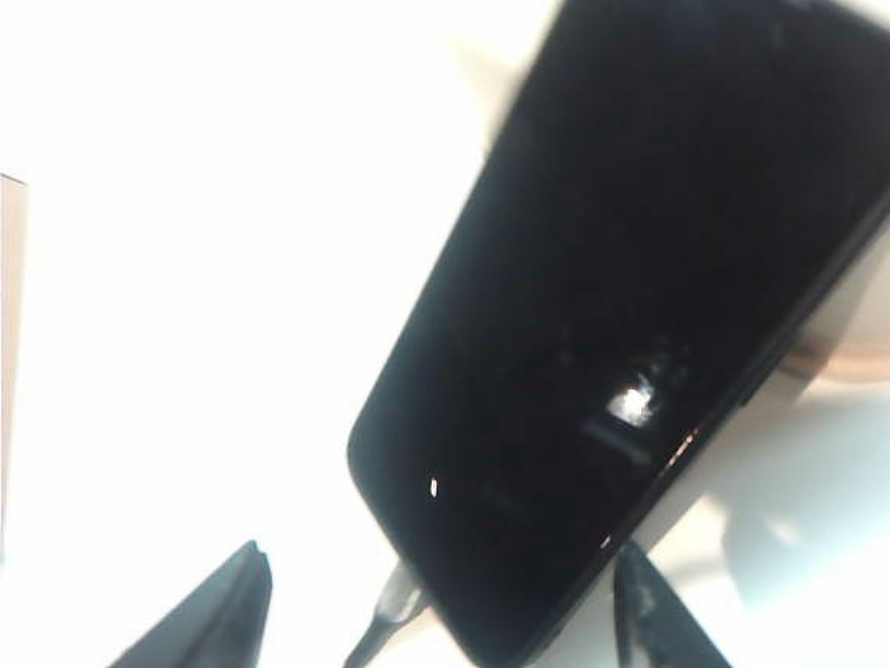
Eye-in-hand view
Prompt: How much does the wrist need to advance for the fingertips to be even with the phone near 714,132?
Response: 6.2 cm in the pointing direction.

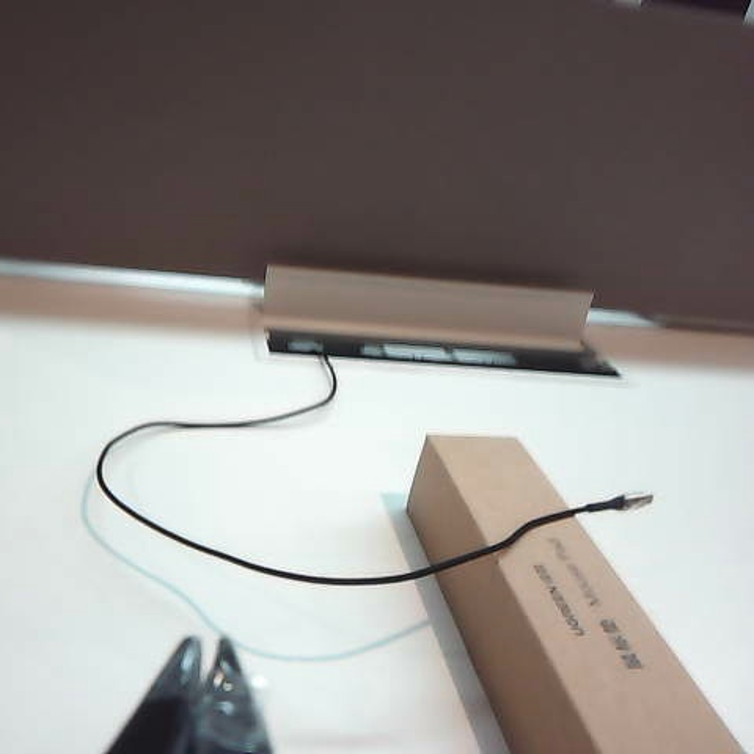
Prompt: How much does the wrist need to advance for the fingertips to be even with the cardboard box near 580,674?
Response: 15.0 cm in the pointing direction.

